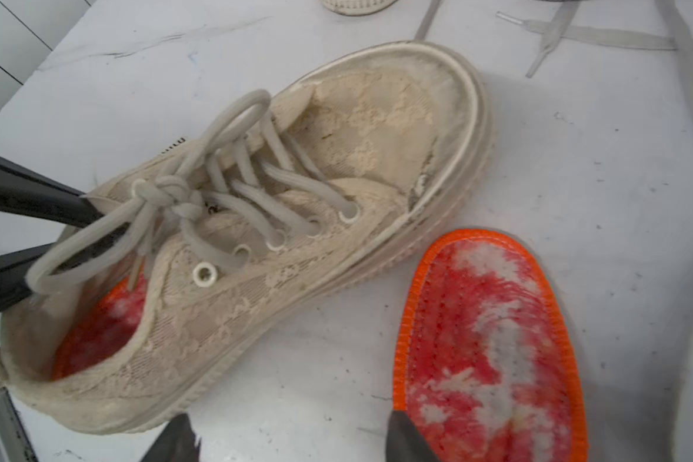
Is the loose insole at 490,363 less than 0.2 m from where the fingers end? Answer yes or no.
yes

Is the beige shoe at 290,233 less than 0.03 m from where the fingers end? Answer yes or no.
no

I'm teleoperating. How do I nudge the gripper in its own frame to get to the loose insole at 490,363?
right 0.089 m; down 0.050 m; forward 0.068 m

